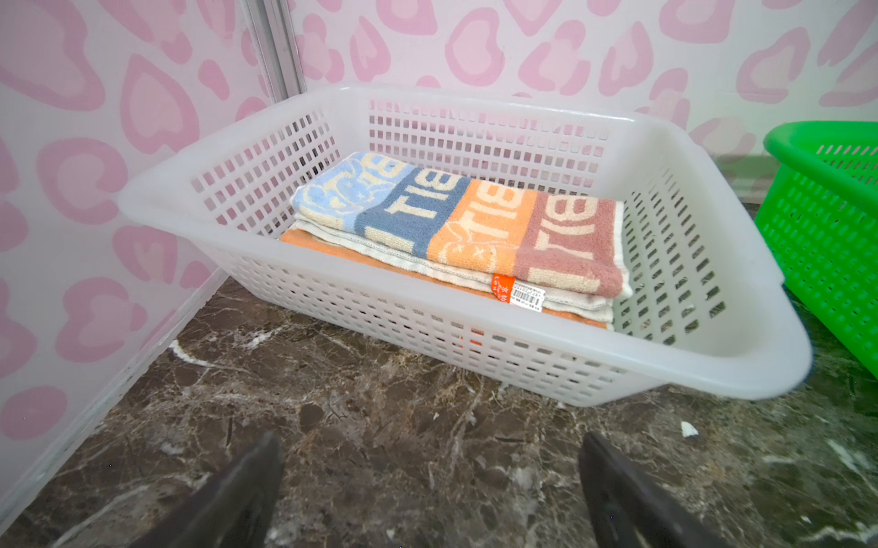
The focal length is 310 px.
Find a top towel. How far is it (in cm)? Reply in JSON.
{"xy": [544, 238], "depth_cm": 24.3}
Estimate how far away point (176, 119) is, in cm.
29.2
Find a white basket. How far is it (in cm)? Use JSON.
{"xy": [709, 328], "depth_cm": 14.1}
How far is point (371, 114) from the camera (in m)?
0.350
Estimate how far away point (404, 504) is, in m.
0.167
